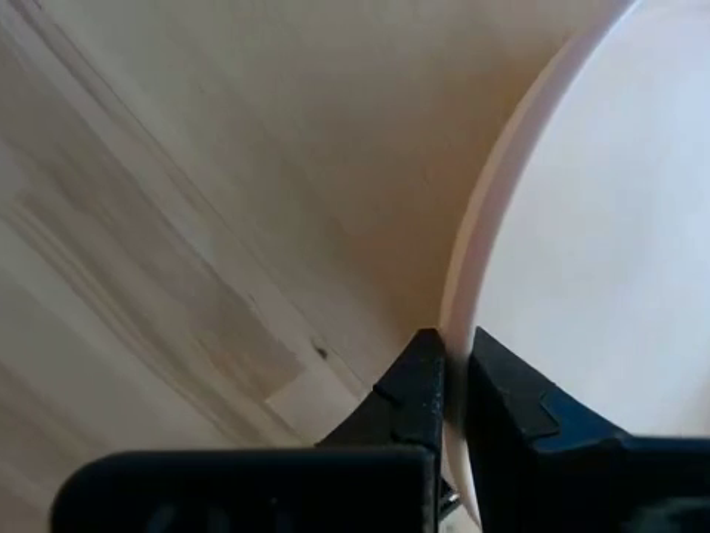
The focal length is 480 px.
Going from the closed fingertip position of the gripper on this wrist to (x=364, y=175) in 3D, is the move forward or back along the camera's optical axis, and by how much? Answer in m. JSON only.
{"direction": "forward", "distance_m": 0.180}

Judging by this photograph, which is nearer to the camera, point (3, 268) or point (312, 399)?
point (3, 268)

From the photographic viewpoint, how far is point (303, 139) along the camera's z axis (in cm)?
27.3

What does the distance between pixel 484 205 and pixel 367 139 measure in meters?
0.196

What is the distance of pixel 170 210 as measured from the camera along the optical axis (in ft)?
0.875

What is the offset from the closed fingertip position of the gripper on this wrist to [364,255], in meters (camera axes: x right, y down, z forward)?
(-0.015, -0.026, 0.194)

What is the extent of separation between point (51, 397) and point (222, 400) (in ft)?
0.293

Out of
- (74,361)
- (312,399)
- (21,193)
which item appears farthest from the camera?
(312,399)

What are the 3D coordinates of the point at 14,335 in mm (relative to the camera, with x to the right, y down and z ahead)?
(-175, 36, 265)

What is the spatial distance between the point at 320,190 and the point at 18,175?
0.146m

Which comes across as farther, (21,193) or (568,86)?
(21,193)

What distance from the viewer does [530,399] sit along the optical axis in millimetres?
68

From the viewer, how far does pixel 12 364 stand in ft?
0.880

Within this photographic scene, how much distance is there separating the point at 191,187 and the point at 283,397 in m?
0.142

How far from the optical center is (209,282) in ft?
0.927

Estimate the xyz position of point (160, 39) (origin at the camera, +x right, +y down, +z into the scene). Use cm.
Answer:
(-9.4, -11.1, 24.3)

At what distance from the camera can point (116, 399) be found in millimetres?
287

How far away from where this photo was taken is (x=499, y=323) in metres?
0.111

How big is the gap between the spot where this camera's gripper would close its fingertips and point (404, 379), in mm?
33

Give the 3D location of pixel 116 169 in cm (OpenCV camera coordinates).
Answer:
(-12.0, -4.9, 25.5)

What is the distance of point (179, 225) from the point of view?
27.0 cm

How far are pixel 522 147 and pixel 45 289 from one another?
25.8 cm

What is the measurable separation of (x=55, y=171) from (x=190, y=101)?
0.239 feet

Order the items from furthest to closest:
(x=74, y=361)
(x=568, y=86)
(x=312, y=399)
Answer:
1. (x=312, y=399)
2. (x=74, y=361)
3. (x=568, y=86)

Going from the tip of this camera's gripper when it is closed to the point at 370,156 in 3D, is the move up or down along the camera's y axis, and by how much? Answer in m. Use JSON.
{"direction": "up", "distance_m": 0.084}

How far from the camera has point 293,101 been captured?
0.873 ft

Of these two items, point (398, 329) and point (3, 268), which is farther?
point (398, 329)
